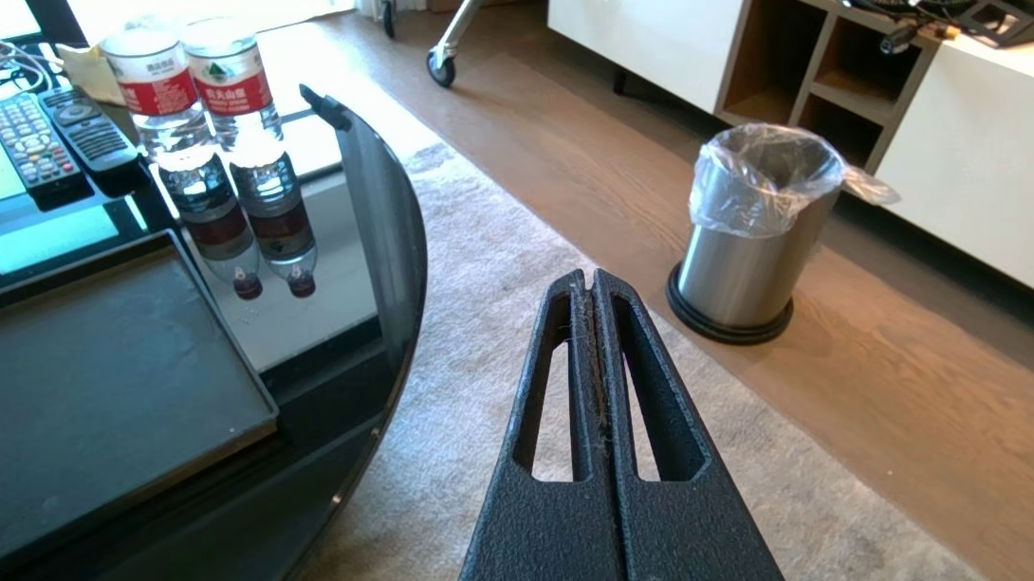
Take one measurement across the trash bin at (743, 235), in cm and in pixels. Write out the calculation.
Actual size ≈ 36.9 cm
Endpoints: (675, 314), (826, 141)
Size in pixels = √((826 − 675)² + (314 − 141)²) = 230 px
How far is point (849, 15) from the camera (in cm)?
106.4
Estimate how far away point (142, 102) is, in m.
0.567
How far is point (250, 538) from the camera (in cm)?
35.5
